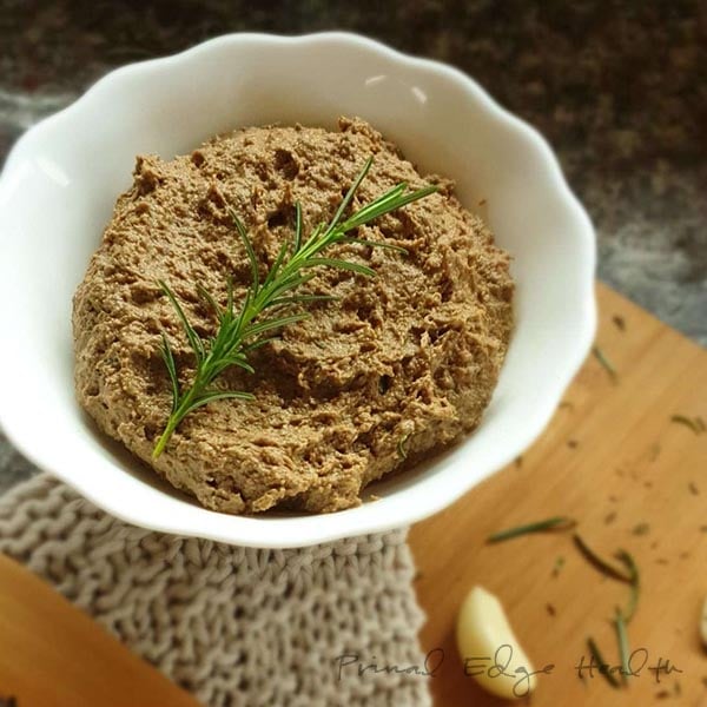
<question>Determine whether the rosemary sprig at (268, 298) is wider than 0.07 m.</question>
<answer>no</answer>
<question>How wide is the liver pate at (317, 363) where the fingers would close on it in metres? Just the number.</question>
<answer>0.106</answer>
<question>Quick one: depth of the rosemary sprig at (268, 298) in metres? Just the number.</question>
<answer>0.335</answer>
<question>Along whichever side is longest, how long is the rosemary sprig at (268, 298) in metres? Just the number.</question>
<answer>0.088</answer>
